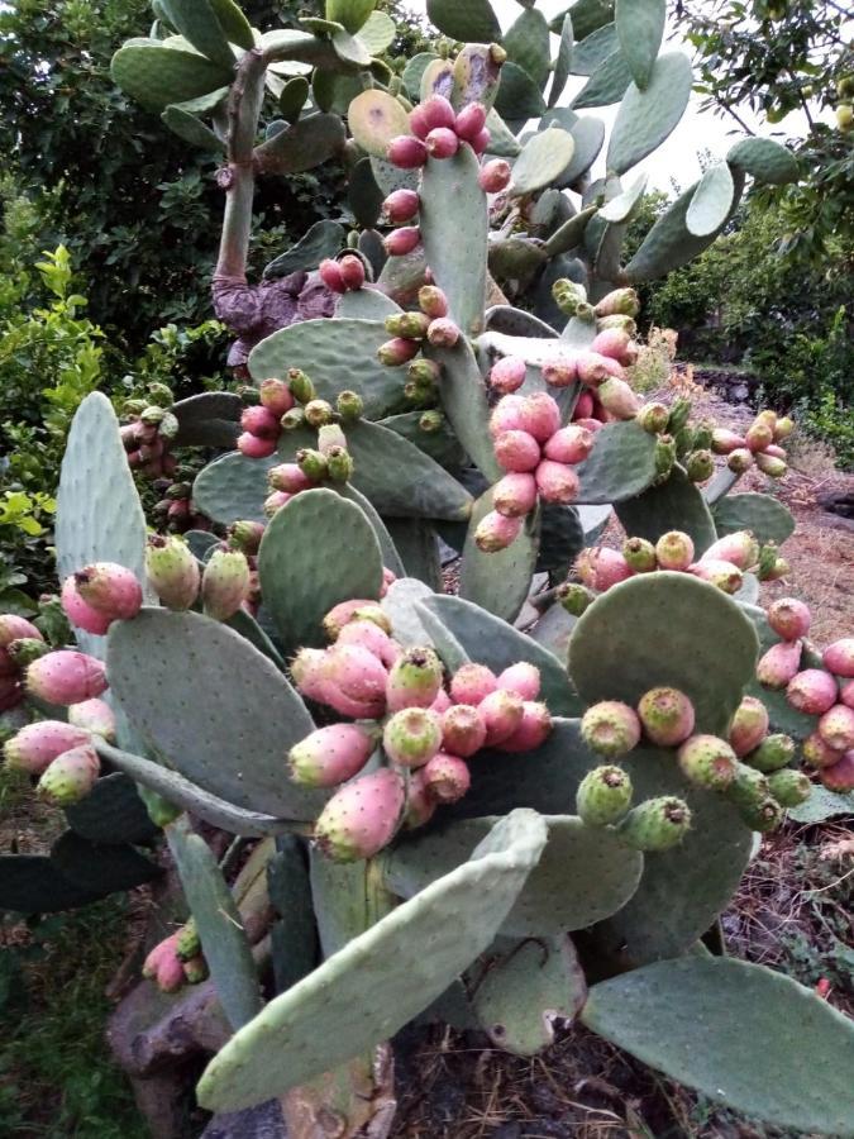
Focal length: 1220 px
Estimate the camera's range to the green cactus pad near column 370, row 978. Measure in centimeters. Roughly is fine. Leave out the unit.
84
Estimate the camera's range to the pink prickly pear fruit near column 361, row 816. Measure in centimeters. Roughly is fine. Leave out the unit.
95
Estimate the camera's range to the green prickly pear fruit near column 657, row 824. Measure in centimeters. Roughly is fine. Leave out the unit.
97
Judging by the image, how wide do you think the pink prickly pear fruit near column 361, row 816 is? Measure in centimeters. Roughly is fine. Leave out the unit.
6
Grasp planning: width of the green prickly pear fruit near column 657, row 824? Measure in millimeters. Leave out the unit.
42
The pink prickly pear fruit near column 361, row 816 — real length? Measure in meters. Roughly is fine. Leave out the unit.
0.09
